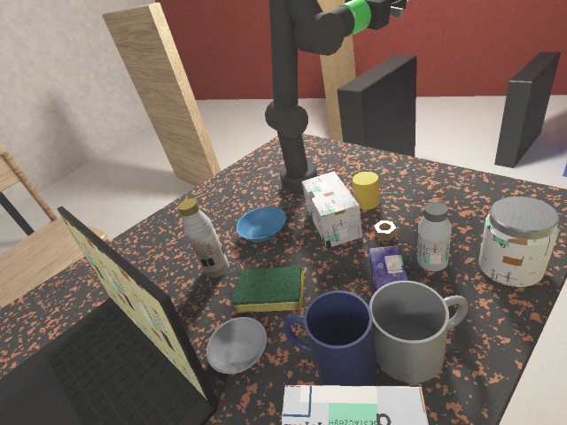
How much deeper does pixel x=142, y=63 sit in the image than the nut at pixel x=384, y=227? 145.7cm
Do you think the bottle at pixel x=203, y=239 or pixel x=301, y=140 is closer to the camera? the bottle at pixel x=203, y=239
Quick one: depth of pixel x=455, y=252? 54.3cm
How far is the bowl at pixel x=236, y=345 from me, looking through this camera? 48.8cm
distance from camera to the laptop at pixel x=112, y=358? 50.5cm
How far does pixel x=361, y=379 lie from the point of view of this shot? 38.8cm
